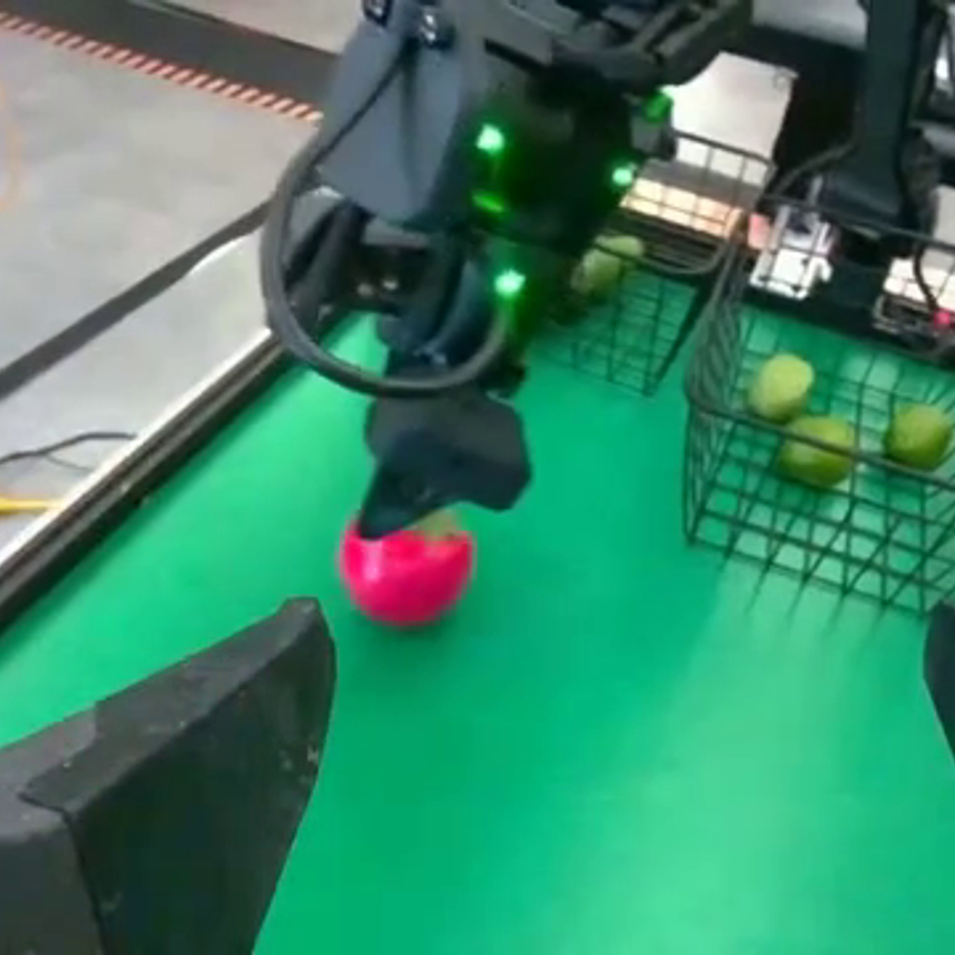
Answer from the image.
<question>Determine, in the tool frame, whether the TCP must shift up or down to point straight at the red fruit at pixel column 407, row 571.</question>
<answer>Move the gripper down.</answer>
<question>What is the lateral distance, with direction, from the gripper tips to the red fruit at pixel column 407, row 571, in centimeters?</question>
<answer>Approximately 8.8 centimeters to the left.</answer>
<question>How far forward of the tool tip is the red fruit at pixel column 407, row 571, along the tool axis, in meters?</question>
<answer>Looks like 0.298 meters.</answer>
